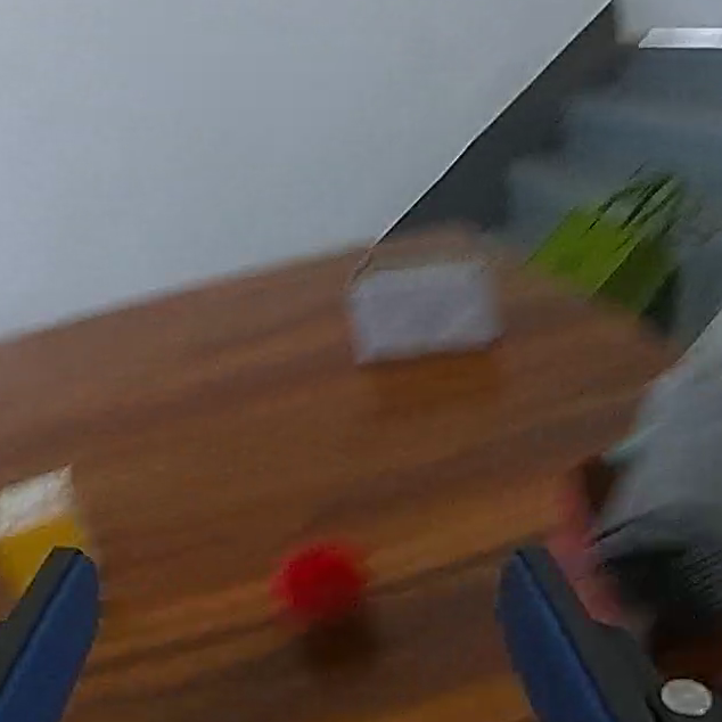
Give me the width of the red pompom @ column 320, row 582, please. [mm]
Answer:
40
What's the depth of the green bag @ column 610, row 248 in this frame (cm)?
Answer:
116.0
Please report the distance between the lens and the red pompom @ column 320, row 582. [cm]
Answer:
28.8
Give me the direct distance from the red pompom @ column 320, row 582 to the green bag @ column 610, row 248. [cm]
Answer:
108.4
